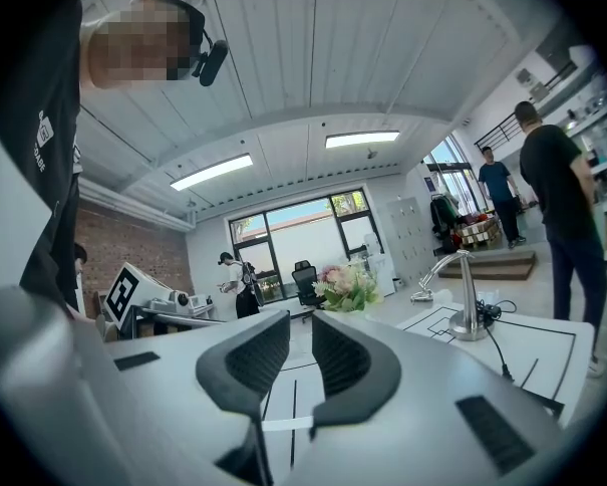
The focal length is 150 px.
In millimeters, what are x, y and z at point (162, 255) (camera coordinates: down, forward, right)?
(265, 2368, -2813)

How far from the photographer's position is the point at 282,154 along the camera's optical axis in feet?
7.450

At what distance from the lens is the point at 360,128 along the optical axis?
2.002 m

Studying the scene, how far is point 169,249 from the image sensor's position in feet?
8.514

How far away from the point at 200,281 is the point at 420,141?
19.459ft

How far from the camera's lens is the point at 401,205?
2.929 meters

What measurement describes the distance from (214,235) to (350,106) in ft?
11.980

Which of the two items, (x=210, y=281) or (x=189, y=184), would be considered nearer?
(x=189, y=184)

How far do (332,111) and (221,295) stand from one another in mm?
3954

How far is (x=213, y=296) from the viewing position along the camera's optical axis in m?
3.111

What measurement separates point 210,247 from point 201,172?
2.167 m

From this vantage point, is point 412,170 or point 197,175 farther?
point 412,170

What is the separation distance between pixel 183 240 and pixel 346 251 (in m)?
3.974

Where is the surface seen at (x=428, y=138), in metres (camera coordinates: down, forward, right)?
(-2.135, 2.187, 2.578)

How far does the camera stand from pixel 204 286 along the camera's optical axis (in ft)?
10.274

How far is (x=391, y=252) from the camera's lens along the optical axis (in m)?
3.128

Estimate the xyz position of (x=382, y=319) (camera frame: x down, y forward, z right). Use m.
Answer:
(1.137, 1.961, 1.166)

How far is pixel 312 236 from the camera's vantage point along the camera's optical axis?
11.720 ft

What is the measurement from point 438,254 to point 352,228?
2212 millimetres

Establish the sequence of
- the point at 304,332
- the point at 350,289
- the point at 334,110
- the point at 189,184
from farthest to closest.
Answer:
the point at 304,332 → the point at 189,184 → the point at 334,110 → the point at 350,289

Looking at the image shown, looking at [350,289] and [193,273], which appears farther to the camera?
[193,273]

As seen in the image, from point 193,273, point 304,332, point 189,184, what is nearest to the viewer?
point 189,184

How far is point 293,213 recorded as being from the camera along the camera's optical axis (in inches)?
142.83
